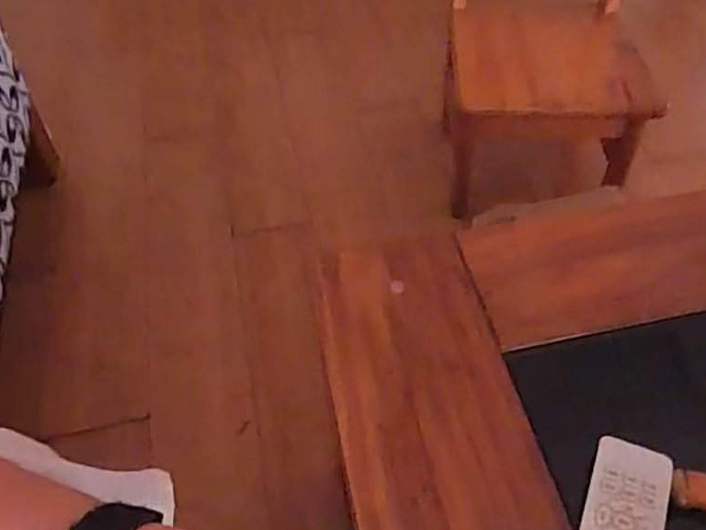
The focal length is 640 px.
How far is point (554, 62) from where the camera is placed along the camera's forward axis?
1125mm

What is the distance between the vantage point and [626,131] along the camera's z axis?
1002 mm

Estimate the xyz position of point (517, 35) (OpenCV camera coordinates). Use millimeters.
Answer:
(294, -406, 1110)

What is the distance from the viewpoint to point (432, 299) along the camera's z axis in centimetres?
49.1

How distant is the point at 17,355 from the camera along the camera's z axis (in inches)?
32.81

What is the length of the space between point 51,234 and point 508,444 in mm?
1134

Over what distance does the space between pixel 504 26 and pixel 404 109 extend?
1.136ft

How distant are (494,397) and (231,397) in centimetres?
55.9

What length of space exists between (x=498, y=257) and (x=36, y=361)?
1.996ft

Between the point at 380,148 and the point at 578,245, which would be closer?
the point at 578,245

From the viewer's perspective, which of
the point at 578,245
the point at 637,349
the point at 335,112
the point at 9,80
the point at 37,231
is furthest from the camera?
the point at 335,112

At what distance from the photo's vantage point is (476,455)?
1.326ft

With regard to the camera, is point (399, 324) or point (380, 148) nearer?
point (399, 324)

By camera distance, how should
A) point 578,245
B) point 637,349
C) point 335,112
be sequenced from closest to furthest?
1. point 637,349
2. point 578,245
3. point 335,112

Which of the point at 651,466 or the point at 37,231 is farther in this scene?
the point at 37,231

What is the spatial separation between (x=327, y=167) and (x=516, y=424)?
111.6 cm

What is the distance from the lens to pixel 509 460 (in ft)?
1.311

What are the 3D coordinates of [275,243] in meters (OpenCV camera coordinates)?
(-0.121, -0.035, 1.078)

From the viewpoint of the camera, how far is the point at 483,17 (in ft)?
3.630

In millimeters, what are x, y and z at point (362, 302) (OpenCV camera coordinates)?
(10, 29, 500)

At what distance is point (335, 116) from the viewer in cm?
146.5

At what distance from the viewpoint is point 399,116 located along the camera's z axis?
140.3 cm

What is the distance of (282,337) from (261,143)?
731mm
